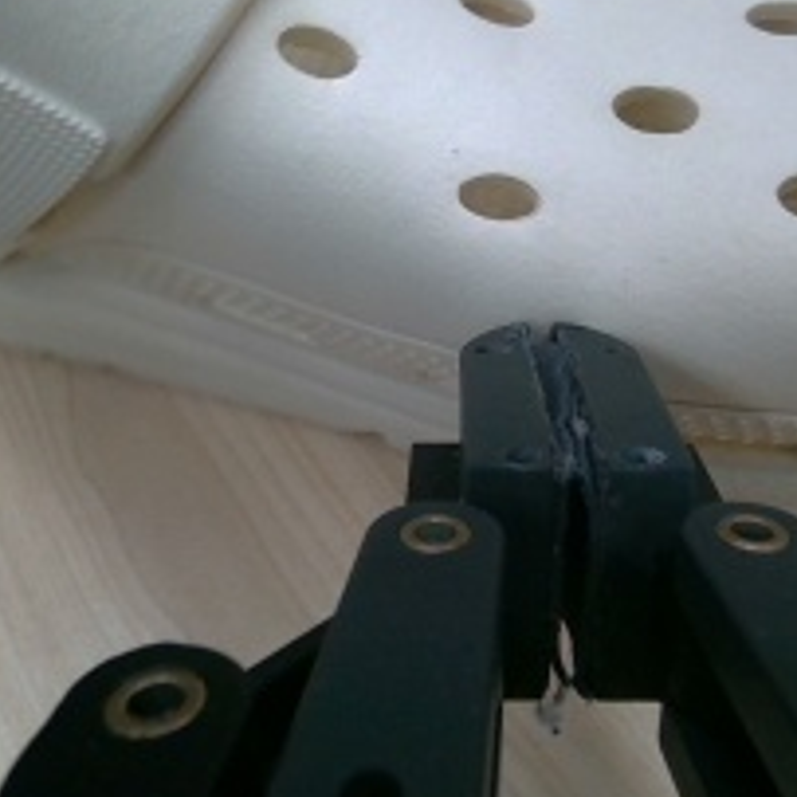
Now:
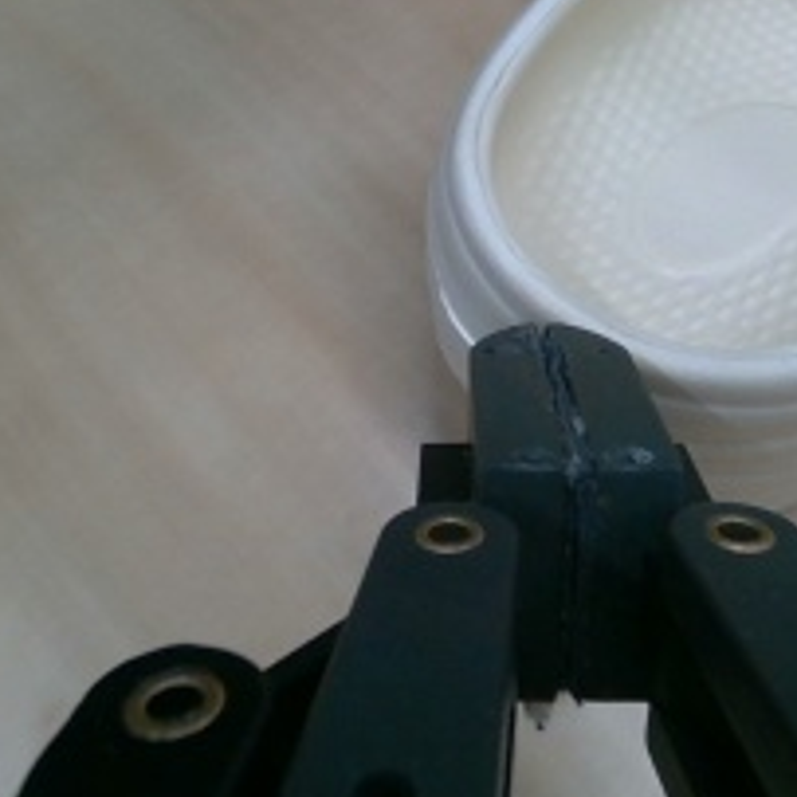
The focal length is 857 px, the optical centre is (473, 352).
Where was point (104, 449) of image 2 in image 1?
hidden
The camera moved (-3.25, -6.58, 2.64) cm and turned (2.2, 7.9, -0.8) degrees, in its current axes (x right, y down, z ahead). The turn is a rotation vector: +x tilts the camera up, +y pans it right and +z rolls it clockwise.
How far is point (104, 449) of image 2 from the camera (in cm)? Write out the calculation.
Match in image 1: hidden, so can't triangulate
Depth by eye ≈ 16.7 cm
